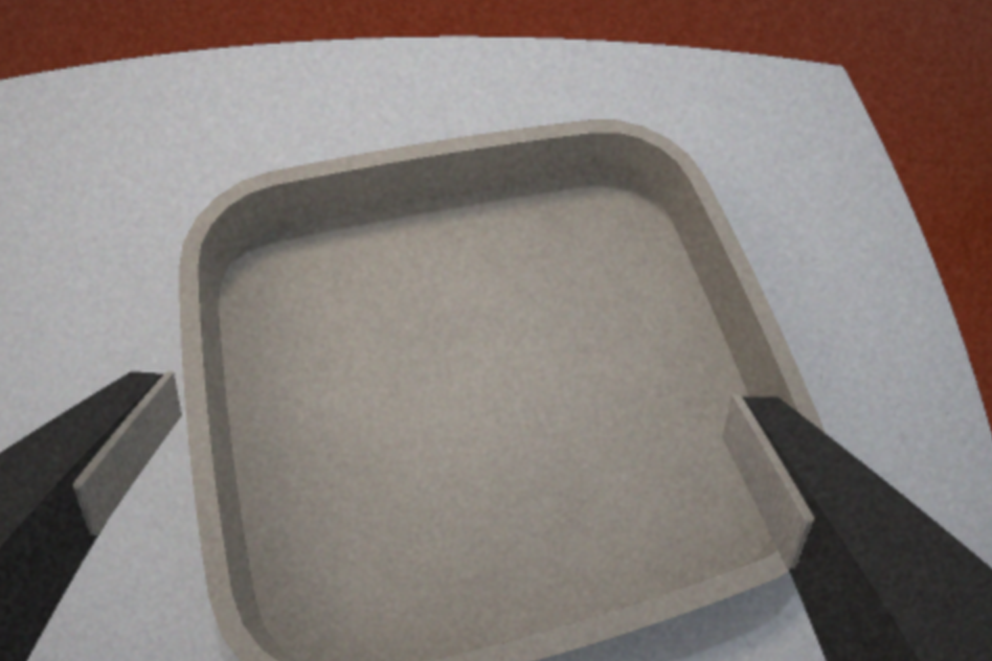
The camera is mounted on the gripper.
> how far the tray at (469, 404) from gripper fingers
12.3 centimeters
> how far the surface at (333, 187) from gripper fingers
16.3 centimeters
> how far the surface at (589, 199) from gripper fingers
18.7 centimeters
